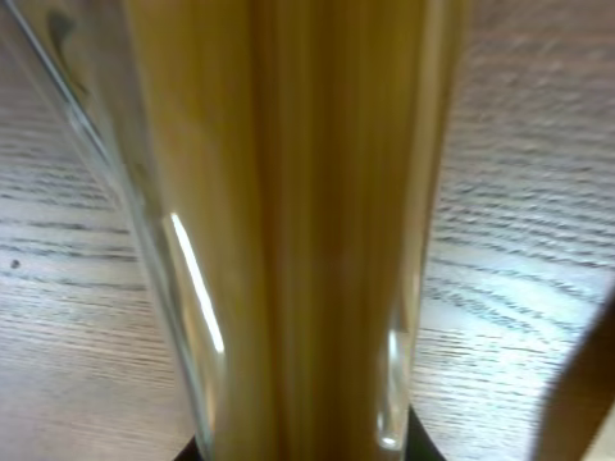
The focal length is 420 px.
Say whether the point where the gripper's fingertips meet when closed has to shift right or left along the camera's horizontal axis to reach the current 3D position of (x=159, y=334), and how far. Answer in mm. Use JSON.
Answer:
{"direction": "left", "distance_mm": 49}

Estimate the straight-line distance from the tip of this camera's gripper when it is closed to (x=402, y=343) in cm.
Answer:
3.5

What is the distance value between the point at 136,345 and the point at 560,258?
0.130 m

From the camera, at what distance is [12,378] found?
161mm

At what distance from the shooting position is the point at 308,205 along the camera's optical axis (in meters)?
0.094

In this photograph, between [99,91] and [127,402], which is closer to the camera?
[99,91]

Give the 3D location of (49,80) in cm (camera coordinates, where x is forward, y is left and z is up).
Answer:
(10.1, 6.3, 3.7)

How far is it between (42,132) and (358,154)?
83 mm

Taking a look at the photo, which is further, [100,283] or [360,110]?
[100,283]

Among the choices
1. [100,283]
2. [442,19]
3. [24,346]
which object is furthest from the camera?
[24,346]

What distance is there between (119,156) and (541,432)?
0.146 metres

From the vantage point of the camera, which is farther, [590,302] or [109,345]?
[109,345]

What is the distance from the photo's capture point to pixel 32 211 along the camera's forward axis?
0.122m

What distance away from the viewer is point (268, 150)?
0.092 metres

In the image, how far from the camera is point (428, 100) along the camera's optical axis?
0.087 meters

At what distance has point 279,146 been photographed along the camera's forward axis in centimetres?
9.1

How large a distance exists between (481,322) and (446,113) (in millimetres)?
58

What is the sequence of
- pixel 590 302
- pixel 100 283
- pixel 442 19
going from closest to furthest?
pixel 442 19 → pixel 590 302 → pixel 100 283

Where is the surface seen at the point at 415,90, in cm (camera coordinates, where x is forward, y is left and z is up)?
(8.6, -2.3, 2.9)

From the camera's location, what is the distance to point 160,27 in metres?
0.089

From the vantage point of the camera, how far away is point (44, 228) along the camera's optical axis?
0.124 m

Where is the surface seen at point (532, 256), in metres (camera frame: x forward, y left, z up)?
(0.101, -0.056, -0.006)

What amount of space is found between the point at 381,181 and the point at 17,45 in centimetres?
9.2

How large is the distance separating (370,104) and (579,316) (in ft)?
0.256

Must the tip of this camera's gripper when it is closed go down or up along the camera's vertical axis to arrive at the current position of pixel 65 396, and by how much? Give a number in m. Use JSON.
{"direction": "down", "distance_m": 0.029}

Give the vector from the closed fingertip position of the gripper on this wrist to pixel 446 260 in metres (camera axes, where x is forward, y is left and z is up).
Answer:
(0.011, -0.034, 0.027)

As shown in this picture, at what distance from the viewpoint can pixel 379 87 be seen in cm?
8.5
